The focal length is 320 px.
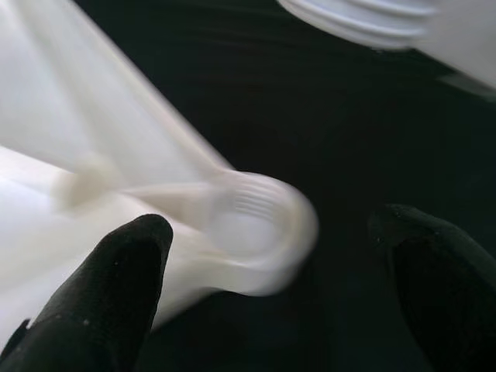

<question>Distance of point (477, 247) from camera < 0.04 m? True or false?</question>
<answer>false</answer>
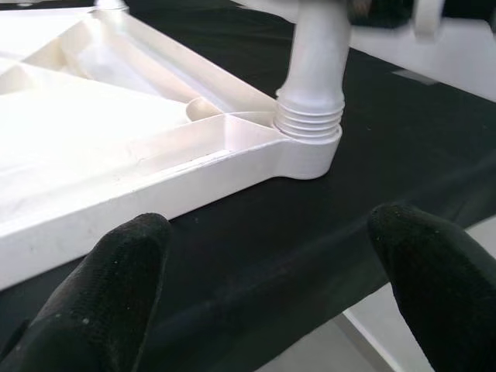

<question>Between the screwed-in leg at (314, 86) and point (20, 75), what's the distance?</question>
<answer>0.23 m</answer>
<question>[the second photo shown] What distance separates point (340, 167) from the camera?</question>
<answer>0.27 m</answer>
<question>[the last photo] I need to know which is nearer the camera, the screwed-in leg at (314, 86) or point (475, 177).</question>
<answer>the screwed-in leg at (314, 86)</answer>
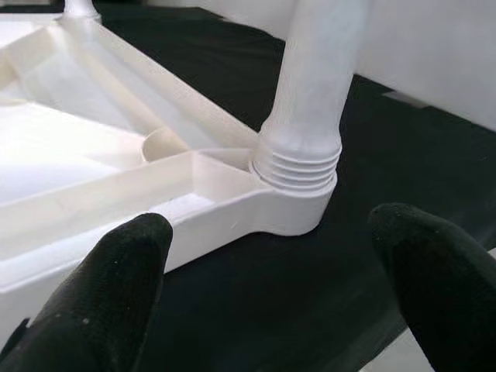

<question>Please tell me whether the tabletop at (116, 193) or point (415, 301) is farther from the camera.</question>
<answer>the tabletop at (116, 193)</answer>
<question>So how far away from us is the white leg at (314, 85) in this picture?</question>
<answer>0.16 m</answer>
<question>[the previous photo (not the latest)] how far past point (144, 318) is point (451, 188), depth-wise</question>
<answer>0.20 m</answer>
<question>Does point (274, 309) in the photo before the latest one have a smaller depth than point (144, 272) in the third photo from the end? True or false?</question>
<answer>false</answer>
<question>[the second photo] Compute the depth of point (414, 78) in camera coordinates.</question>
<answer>0.50 m</answer>
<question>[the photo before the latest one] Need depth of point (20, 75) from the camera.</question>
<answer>0.25 m</answer>
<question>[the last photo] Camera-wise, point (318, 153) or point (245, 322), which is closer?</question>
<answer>point (245, 322)</answer>
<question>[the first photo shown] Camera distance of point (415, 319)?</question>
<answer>0.08 m</answer>
